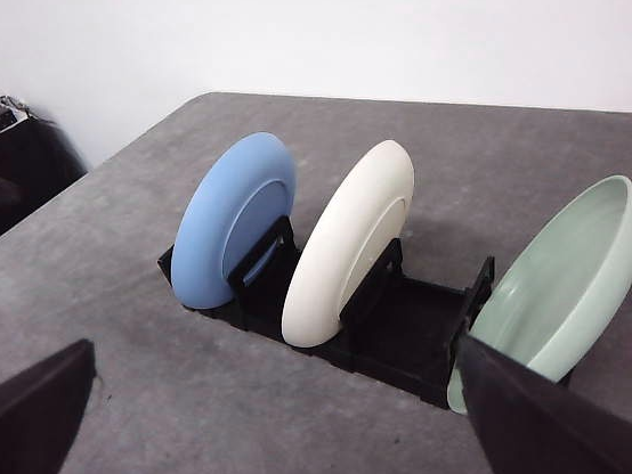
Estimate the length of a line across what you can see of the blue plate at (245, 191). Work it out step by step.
Real size ≈ 18.5 cm
Opposite edges: (177, 297), (282, 144)
Size in pixels = √((282 − 177)² + (297 − 144)²) = 186 px
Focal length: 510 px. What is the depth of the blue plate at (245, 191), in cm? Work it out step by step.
Distance = focal length × real size ÷ size in pixels = 510 × 18.5 ÷ 186 = 50.7 cm
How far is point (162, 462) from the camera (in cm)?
46.3
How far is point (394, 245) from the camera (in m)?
0.489
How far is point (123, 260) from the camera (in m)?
0.729
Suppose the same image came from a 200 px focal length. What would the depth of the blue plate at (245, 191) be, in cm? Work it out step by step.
Distance = focal length × real size ÷ size in pixels = 200 × 18.5 ÷ 186 = 19.9 cm
